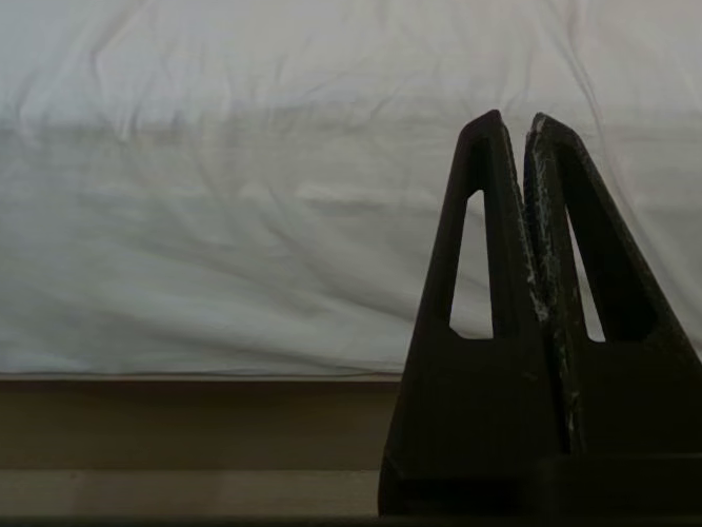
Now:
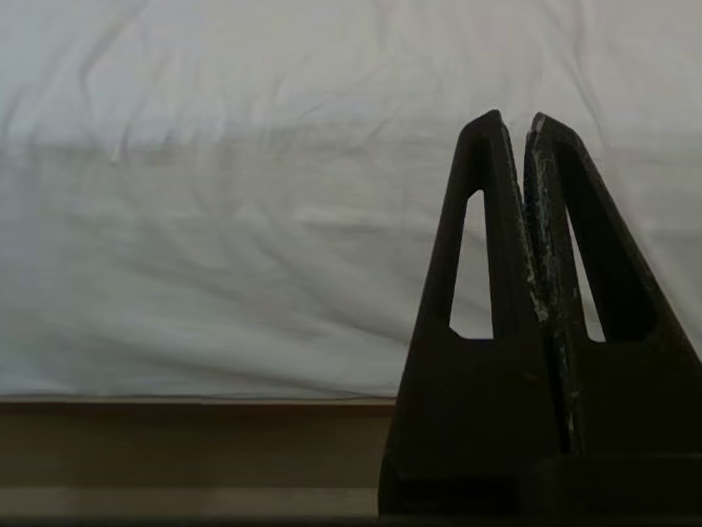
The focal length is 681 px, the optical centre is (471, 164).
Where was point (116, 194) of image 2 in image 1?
[125, 173]
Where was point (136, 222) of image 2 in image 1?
[144, 201]
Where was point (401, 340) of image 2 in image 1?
[403, 319]
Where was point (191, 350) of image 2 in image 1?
[197, 326]
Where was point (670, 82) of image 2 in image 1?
[661, 62]
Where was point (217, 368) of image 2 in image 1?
[223, 344]
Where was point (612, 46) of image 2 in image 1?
[604, 28]
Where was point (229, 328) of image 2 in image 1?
[235, 304]
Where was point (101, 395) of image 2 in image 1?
[110, 372]
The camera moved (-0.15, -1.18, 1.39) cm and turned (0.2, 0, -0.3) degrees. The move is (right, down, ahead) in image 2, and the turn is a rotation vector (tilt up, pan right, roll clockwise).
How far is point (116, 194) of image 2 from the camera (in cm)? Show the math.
In image 1: (125, 173)
Lens distortion: small
Corrected for the turn = (125, 173) rotated by (-0.2, 0, 0.3) degrees = (125, 174)
Shift in y = 174 - 194 = -20 px
Pixels from centre = 174 - 164 = 10 px
Depth = (focal length * move down - pixels from centre * move ahead) / shift = (681 * (-1.18) - 10 * 1.39) / (-20) = (-803.58 - 13.9) / (-20) = -817.48 / (-20) = 40.9 cm
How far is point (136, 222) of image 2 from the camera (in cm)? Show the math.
In image 1: (144, 201)
Lens distortion: small
Corrected for the turn = (144, 201) rotated by (-0.2, 0, 0.3) degrees = (144, 202)
Shift in y = 202 - 222 = -20 px
Pixels from centre = 202 - 164 = 38 px
Depth = (focal length * move down - pixels from centre * move ahead) / shift = (681 * (-1.18) - 38 * 1.39) / (-20) = (-803.58 - 52.82) / (-20) = -856.4 / (-20) = 42.8 cm
